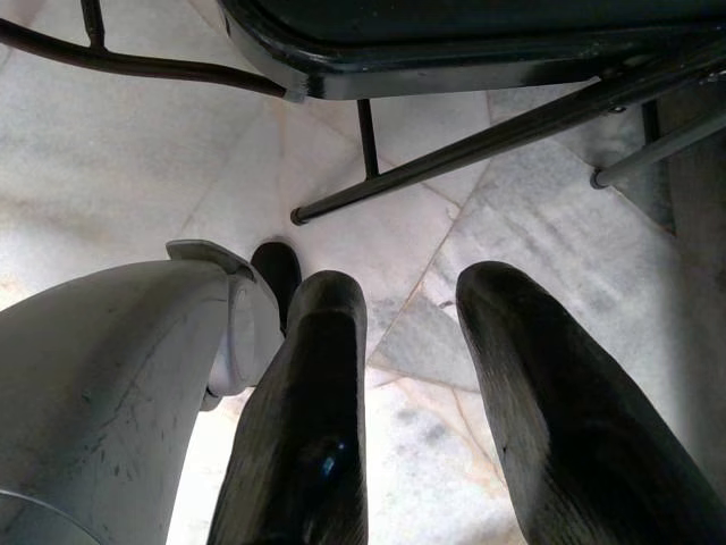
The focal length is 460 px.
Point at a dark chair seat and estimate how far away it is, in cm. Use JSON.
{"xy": [323, 48], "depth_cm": 20.4}
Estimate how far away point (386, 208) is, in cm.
63.8
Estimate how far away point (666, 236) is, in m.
0.66
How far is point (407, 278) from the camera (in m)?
0.64
